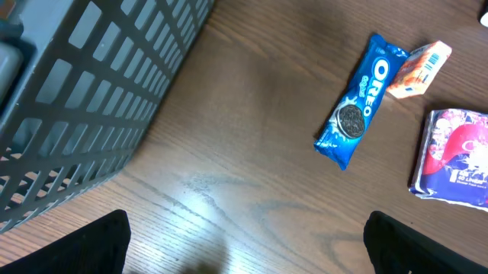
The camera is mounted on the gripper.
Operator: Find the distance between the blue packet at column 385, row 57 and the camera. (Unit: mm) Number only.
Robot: 354
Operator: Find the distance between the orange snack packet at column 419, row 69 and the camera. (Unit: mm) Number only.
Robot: 322
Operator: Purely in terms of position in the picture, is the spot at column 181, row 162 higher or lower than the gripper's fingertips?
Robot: higher
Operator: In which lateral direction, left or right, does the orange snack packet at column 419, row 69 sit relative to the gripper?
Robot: right
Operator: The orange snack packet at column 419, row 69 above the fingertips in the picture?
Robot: yes
